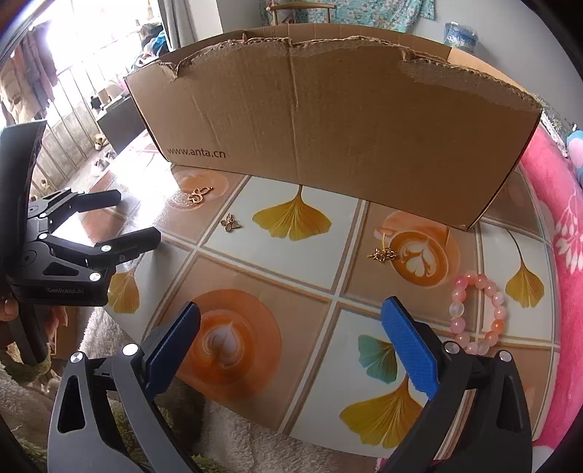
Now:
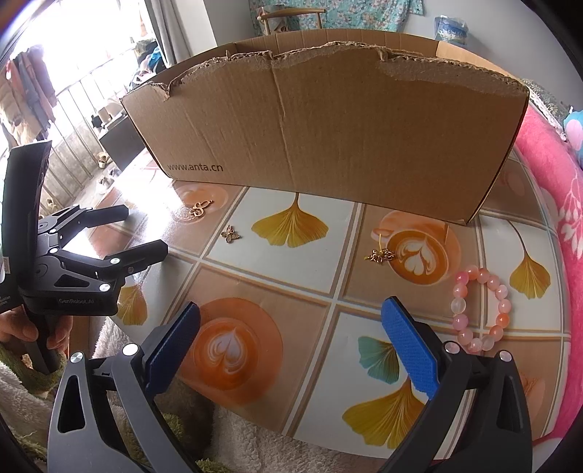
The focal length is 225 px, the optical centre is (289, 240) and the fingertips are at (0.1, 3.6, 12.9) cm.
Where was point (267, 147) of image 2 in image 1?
[275, 136]
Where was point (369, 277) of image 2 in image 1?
[371, 275]
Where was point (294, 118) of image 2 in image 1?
[307, 109]
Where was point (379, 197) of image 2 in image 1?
[384, 196]
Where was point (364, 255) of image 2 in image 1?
[367, 253]
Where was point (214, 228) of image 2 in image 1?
[213, 216]
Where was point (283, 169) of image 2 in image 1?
[289, 160]
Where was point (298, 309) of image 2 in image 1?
[299, 304]
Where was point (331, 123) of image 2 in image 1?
[344, 118]
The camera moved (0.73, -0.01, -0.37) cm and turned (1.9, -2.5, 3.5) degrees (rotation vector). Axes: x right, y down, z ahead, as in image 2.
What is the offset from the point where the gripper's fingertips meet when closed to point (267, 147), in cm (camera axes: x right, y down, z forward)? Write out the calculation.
In image 1: (275, 136)
Lens distortion: small
Without the rotation = (275, 136) rotated by (-1.9, 2.5, -3.5) degrees = (279, 146)
Disparity in x = 279 − 267 = 12 px
Pixels from centre = 279 − 289 = -10 px
Depth = (focal length × move right − pixels from centre × move ahead) ÷ disparity = (225 × 0.73 − (-10) × (-0.37)) ÷ 12 = (164.25 − 3.7) ÷ 12 = 160.55 ÷ 12 = 13.4 cm
Right of the camera ≈ -1.4 cm
Down from the camera ≈ -5.9 cm
Offset = (right, down, depth) − fingertips = (-1.4, -5.9, 13.4) − (0.1, 3.6, 12.9) = (-1.5, -9.5, 0.5) cm
Is that point where the fingertips would close? no
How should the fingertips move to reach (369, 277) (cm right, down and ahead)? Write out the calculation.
In image 1: (371, 275)
Lens distortion: small
Without the rotation = (371, 275) rotated by (-1.9, 2.5, -3.5) degrees = (385, 278)
Disparity in x = 385 − 369 = 16 px
Pixels from centre = 385 − 289 = 96 px
Depth = (focal length × move right − pixels from centre × move ahead) ÷ disparity = (225 × 0.73 − 96 × (-0.37)) ÷ 16 = (164.25 − (-35.52)) ÷ 16 = 199.77 ÷ 16 = 12.5 cm
Right of the camera ≈ 4.7 cm
Down from the camera ≈ 2.1 cm
Offset = (right, down, depth) − fingertips = (4.7, 2.1, 12.5) − (0.1, 3.6, 12.9) = (4.6, -1.5, -0.4) cm
Is that point where the fingertips would close? maybe
